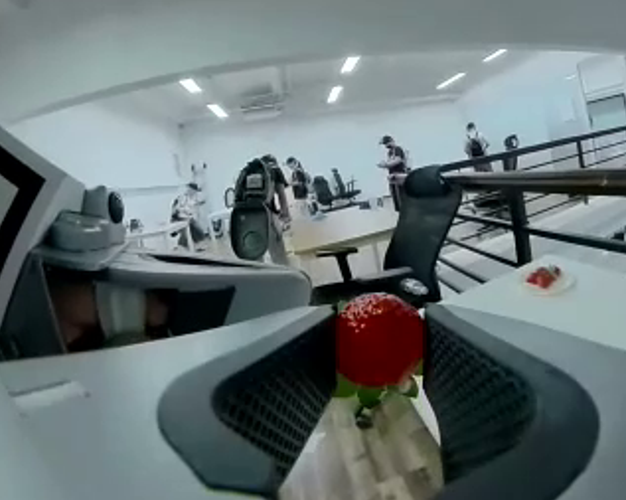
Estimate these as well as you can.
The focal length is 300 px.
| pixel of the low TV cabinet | not in frame |
| sensor-to-strawberry at (382,340) distance | 0.1 m |
